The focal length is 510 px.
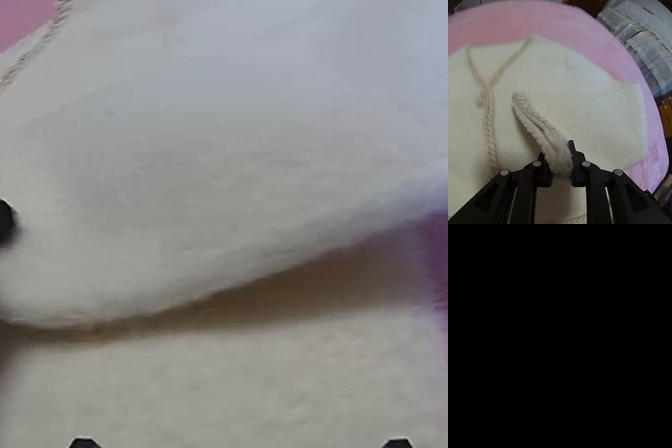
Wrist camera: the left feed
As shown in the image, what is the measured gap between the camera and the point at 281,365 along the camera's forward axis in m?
0.146

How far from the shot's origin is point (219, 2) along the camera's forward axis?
0.321 m

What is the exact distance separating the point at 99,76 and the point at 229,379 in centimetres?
22.8

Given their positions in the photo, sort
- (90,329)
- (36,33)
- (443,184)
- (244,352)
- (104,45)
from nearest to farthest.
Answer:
(443,184) < (244,352) < (90,329) < (104,45) < (36,33)

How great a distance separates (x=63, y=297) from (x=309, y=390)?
0.093 metres

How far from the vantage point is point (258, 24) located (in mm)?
279

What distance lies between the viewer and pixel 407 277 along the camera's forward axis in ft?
0.509

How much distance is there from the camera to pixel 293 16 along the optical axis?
263 millimetres

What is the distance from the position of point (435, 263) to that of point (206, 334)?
7.8 centimetres

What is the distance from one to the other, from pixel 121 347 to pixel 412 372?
3.73 inches

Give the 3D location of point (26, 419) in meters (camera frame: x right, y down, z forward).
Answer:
(-0.069, 0.065, 0.158)

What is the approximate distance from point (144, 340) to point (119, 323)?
1.4 cm

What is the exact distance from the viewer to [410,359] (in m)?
0.136

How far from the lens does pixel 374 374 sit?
0.136 metres

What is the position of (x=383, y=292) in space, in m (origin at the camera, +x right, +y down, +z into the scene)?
(0.050, 0.020, 0.153)

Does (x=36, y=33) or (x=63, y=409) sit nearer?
(x=63, y=409)

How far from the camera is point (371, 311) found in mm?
150

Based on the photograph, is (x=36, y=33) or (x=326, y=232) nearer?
(x=326, y=232)

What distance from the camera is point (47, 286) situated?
18.0 centimetres

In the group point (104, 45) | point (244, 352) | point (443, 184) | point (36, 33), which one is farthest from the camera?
point (36, 33)

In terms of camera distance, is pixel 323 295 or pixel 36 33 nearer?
pixel 323 295

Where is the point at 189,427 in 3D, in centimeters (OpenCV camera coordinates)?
(-1.1, 5.9, 14.0)

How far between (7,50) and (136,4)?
0.137 metres
